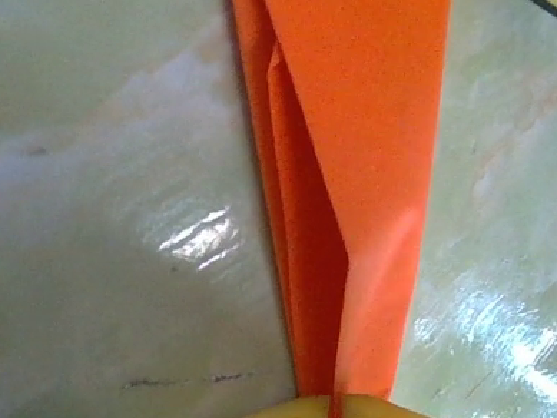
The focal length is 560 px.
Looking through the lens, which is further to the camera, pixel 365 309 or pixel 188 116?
pixel 365 309

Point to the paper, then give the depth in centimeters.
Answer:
(350,83), 7.6 centimeters

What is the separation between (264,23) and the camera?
0.066 meters

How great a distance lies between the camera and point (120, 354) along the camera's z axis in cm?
6.6

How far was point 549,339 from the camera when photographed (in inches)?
6.43

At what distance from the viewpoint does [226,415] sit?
80mm

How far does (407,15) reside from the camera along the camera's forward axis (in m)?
0.080

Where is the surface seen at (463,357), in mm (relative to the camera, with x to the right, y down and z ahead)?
(43, 34, 126)

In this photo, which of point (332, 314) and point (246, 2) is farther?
point (332, 314)

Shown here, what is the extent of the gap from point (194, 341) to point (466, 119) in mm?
63

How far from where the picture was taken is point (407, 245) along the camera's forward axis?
0.090 meters

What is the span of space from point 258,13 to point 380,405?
0.057 meters

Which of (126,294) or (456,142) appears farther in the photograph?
(456,142)

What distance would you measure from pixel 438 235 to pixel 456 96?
0.026 metres

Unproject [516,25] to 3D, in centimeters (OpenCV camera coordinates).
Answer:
(4.5, -3.5, 10.4)

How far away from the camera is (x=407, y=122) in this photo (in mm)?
84

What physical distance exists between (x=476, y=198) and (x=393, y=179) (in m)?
0.036

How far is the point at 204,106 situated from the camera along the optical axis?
6.4cm
